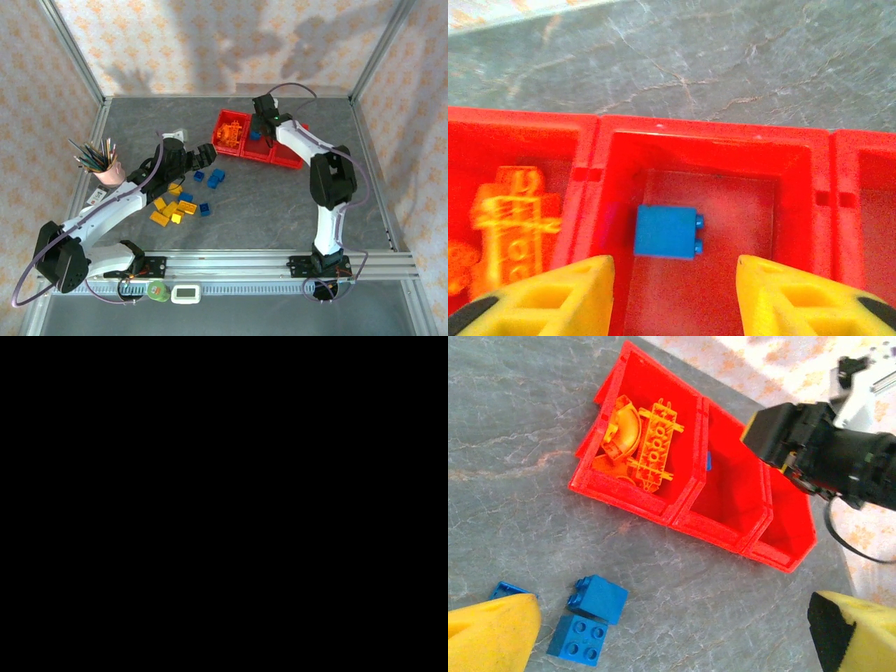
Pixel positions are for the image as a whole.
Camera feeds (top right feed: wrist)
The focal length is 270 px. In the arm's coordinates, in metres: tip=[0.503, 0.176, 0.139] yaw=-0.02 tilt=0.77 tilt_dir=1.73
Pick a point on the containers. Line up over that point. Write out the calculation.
Containers: pixel (710, 151)
Going straight down, the gripper lands at: (702, 258)
Error right in the picture ≈ 0.012 m
Error up in the picture ≈ 0.059 m
Picture right, in the arm's axes = (cos(yaw), sin(yaw)) = (cos(-0.02), sin(-0.02)) = (1.000, -0.020)
Picture up, in the arm's axes = (-sin(yaw), cos(yaw)) = (0.020, 1.000)
Move = error right * picture right + error up * picture up = 0.012 * (1.000, -0.020) + 0.059 * (0.020, 1.000) = (0.013, 0.059) m
New position = tip + move = (0.503, 0.176) + (0.013, 0.059) = (0.516, 0.235) m
Distance to move = sqrt(0.013^2 + 0.059^2) = 0.060 m
Lined up already (within 0.02 m)? 0.060 >= 0.02, so no
